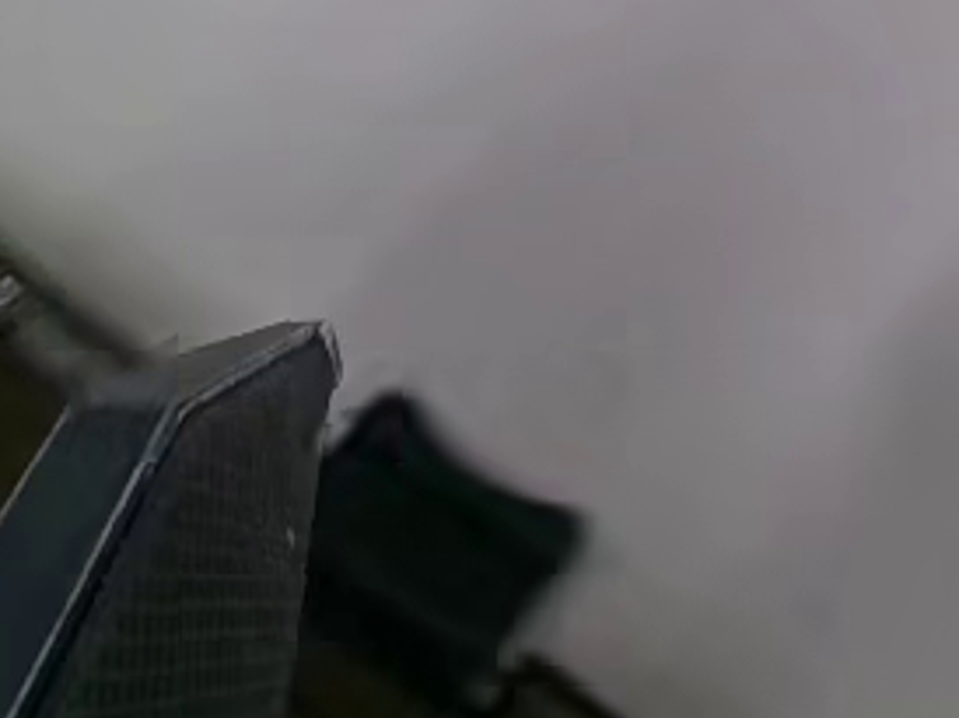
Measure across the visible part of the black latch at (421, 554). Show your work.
Actual size ≈ 2.6 cm
Edge pixels: (364, 644), (476, 470)
Size in the image = √((476 - 364)² + (644 - 470)²) = 207 px
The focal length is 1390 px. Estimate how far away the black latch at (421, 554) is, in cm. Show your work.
Distance from the camera = focal length × actual size / size in the image = 1390 × 2.6 / 207 = 17.5 cm
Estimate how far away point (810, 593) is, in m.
0.170
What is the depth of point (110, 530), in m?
0.067
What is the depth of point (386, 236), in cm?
19.4
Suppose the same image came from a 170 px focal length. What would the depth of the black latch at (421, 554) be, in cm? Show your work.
Distance from the camera = focal length × actual size / size in the image = 170 × 2.6 / 207 = 2.1 cm
